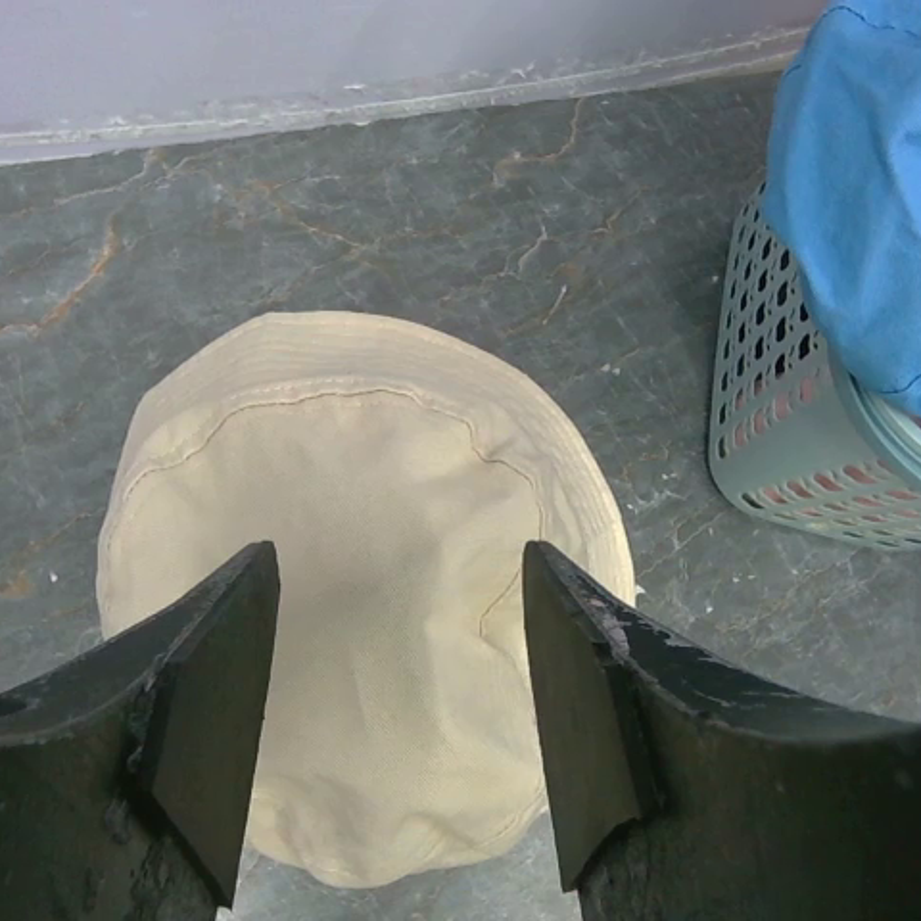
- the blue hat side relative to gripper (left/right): right
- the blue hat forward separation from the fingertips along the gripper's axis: 16 centimetres
